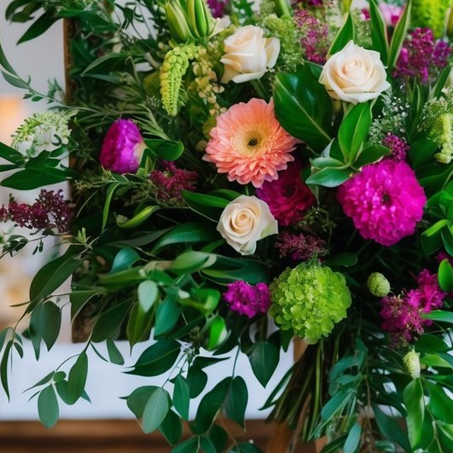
### what depth is the pink gerbera daisy at
around 1.21 metres

### Distance of the point at <442, 190> from the lens?
around 1.20 metres

### Camera distance of the point at <400, 130>?
around 1.24 metres

